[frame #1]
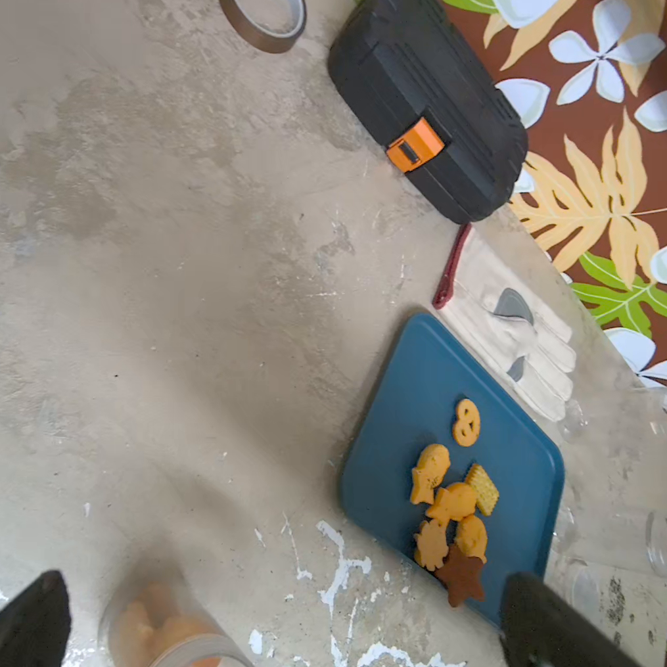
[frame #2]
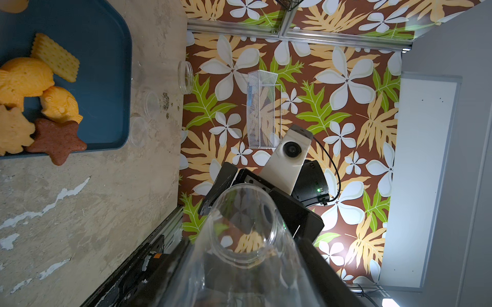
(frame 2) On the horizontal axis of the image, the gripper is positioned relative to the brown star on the right.
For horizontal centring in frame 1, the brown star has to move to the left.
